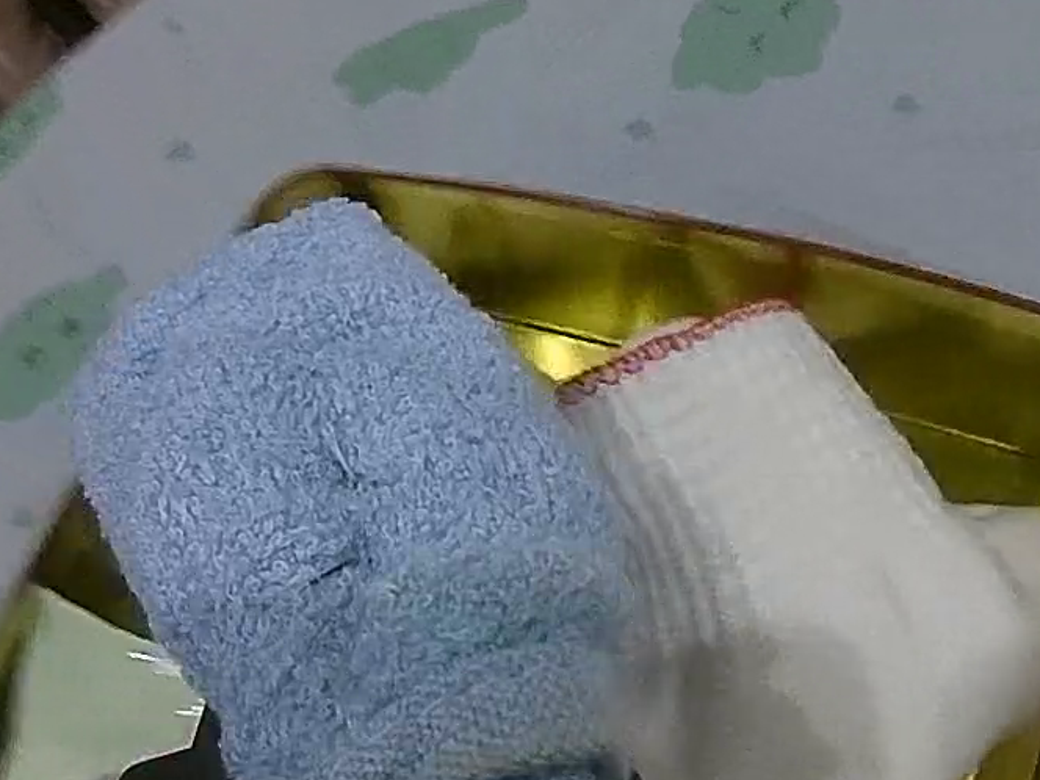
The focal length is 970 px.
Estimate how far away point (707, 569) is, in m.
0.132
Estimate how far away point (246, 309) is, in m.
0.123
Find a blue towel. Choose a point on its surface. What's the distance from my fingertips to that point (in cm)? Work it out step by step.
Where the fingertips would meet: pixel (387, 701), depth ≈ 12.9 cm
Blue towel: pixel (362, 527), depth ≈ 10.1 cm
Ahead = object depth - fingertip depth = 10.1 - 12.9 = -2.8 cm
Right of the fingertips ≈ -0.3 cm
Down from the fingertips ≈ -2.7 cm
Distance = √(ahead² + right² + down²) = √((-2.8)² + (-0.3)² + (-2.7)²) = 3.9 cm
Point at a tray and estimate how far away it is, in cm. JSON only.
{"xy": [1031, 406], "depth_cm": 13.7}
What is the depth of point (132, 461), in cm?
11.7
